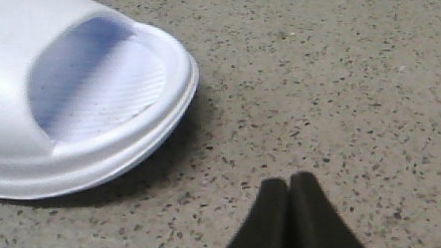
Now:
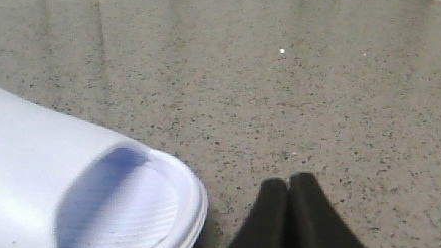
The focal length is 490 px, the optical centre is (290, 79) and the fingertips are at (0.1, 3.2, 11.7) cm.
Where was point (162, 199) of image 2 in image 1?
[149, 72]
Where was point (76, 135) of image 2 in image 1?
[49, 1]
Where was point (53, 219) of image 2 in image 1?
[24, 83]
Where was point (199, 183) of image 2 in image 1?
[188, 55]
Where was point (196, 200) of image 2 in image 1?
[185, 70]
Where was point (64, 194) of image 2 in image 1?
[36, 59]
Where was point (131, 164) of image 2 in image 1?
[115, 38]
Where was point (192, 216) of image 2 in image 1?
[181, 85]
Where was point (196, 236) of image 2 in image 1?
[186, 105]
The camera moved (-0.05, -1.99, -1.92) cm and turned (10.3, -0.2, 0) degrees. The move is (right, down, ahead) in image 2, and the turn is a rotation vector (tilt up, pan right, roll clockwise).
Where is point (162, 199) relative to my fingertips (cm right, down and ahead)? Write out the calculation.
In image 1: (149, 72)
Lens distortion: small
Corrected for the turn = (149, 72) rotated by (-10.3, 0.2, 0) degrees = (149, 161)
Shift in y = 161 − 199 = -38 px
Pixels from centre = 161 − 79 = 82 px
Depth = (focal length × move down − pixels from centre × move ahead) / shift = (490 × (-1.99) − 82 × (-1.92)) / (-38) = (-975.1 − (-157.44)) / (-38) = -817.66 / (-38) = 21.5 cm
Right of the camera = (x − centre x) × depth / focal length = (162 − 290) × 21.5 / 490 = -5.6 cm
Down from the camera = (y − centre y) × depth / focal length = (199 − 79) × 21.5 / 490 = 5.3 cm
Offset = (right, down, depth) − fingertips = (-5.6, 5.3, 21.5) − (0.1, 3.2, 11.7) = (-5.7, 2.1, 9.8) cm
If I closed now, would that point be between the fingertips? no
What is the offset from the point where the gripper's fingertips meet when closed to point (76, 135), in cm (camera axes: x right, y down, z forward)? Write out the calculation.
In image 1: (49, 1)
Lens distortion: small
Corrected for the turn = (49, 1) rotated by (-10.3, 0.2, 0) degrees = (54, 90)
Shift in y = 90 − 135 = -45 px
Pixels from centre = 90 − 79 = 11 px
Depth = (focal length × move down − pixels from centre × move ahead) / shift = (490 × (-1.99) − 11 × (-1.92)) / (-45) = (-975.1 − (-21.12)) / (-45) = -953.98 / (-45) = 21.2 cm
Right of the camera ≈ -9.1 cm
Down from the camera ≈ 2.4 cm
Offset = (right, down, depth) − fingertips = (-9.1, 2.4, 21.2) − (0.1, 3.2, 11.7) = (-9.2, -0.8, 9.5) cm
If I closed now, would that point be between the fingertips? no
